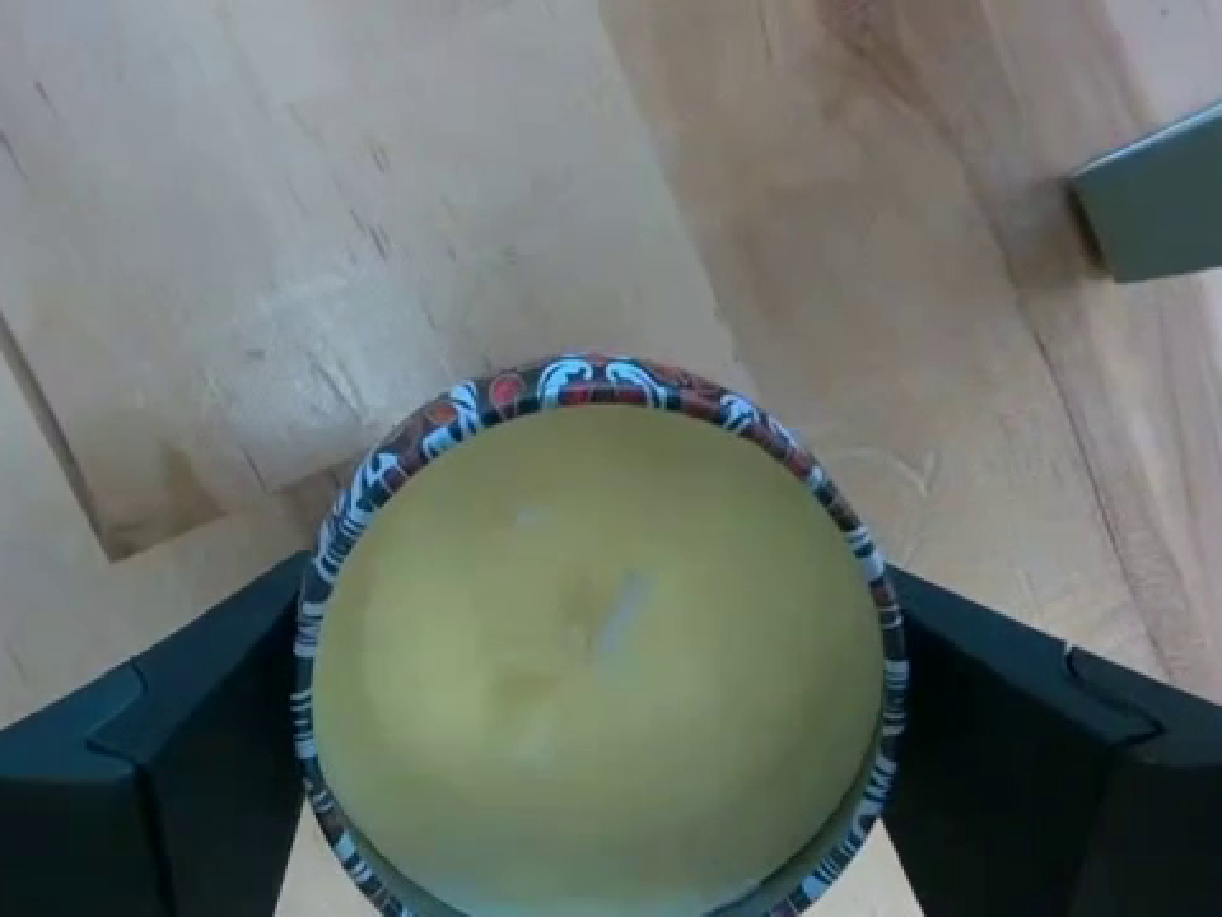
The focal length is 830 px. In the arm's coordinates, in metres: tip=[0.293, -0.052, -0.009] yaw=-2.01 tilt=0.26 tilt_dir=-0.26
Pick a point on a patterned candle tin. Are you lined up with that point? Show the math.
Patterned candle tin: pixel (599, 676)
Where the gripper would land: (593, 595)
Gap right in the picture: about 0.000 m
Gap up in the picture: about -0.003 m
Picture right, in the arm's axes = (cos(yaw), sin(yaw)) = (cos(-2.01), sin(-2.01)) = (-0.425, -0.905)
Picture up, in the arm's axes = (-sin(yaw), cos(yaw)) = (0.905, -0.425)
Move = gap right * picture right + gap up * picture up = 0.000 * (-0.425, -0.905) + (-0.003) * (0.905, -0.425) = (-0.003, 0.001) m
Goal = tip + move = (0.293, -0.052) + (-0.003, 0.001) = (0.290, -0.051) m
Length of the move = sqrt((-0.003)^2 + 0.001^2) = 0.003 m
Lined up (within 0.02 m)? 0.003 < 0.02, so yes
